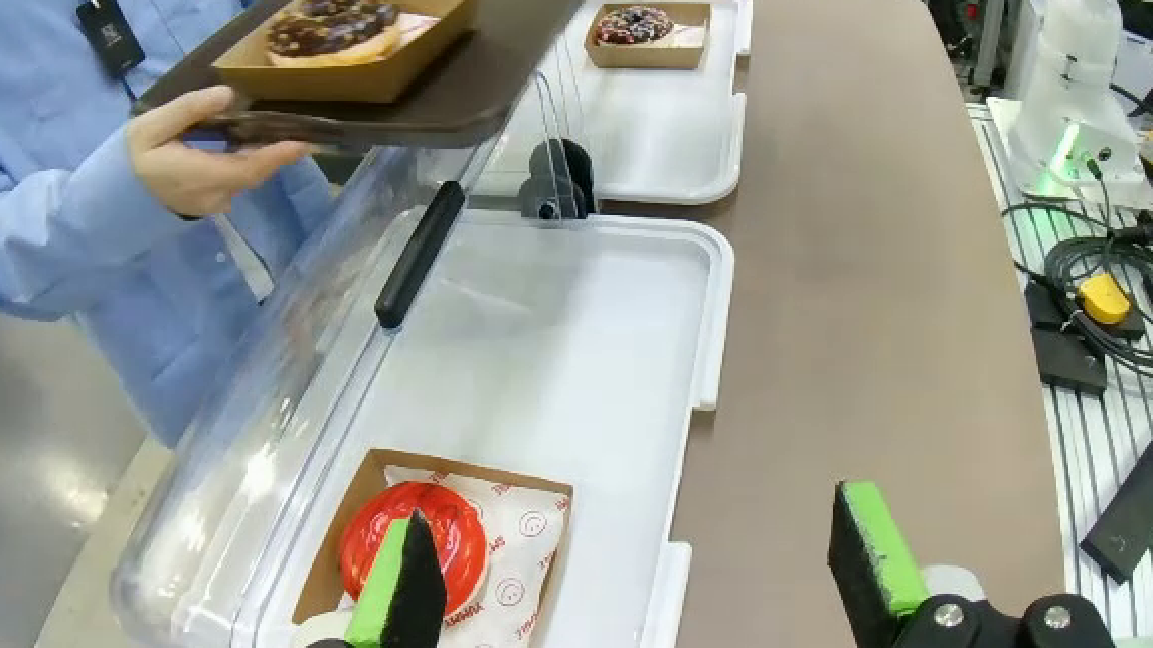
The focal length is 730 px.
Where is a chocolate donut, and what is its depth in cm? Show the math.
Location: (638, 23)
Opposite edges: (598, 26), (673, 26)
Span in pixels = 673 − 598 = 75 px
Physical span ≈ 8.9 cm
Depth = focal length × physical span / span in pixels = 730 × 8.9 / 75 = 86.6 cm
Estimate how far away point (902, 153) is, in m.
0.667
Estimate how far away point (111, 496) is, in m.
1.512
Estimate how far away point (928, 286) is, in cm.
55.0
